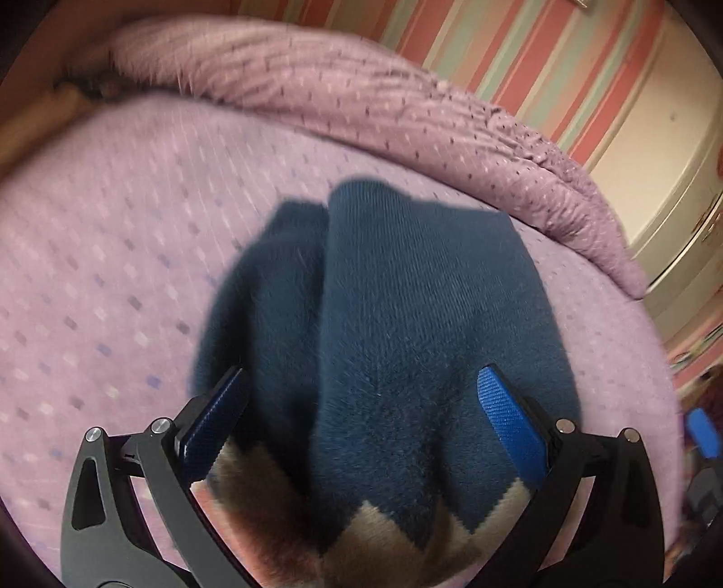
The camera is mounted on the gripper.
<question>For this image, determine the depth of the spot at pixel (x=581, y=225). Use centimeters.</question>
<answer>The range from the camera to the spot at pixel (x=581, y=225) is 51.2 cm.</answer>
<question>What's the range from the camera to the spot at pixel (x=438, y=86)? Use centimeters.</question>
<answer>From where the picture was taken, the spot at pixel (x=438, y=86) is about 51.1 cm away.</answer>
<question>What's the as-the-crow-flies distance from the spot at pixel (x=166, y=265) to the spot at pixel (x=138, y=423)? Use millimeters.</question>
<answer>The actual distance between the spot at pixel (x=166, y=265) and the spot at pixel (x=138, y=423) is close to 139 mm.</answer>
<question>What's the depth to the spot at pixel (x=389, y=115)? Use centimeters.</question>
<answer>The spot at pixel (x=389, y=115) lies at roughly 41.2 cm from the camera.</answer>
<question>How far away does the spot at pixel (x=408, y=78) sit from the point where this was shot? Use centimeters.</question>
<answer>The spot at pixel (x=408, y=78) has a depth from the camera of 45.7 cm.</answer>
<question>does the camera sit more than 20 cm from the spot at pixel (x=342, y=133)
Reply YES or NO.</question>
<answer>YES</answer>
